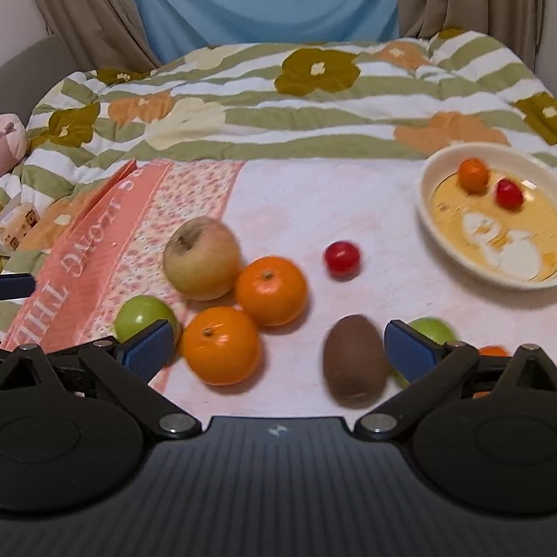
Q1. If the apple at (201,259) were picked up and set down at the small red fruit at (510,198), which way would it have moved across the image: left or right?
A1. Right.

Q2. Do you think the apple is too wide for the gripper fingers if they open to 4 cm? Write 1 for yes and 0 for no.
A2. 1

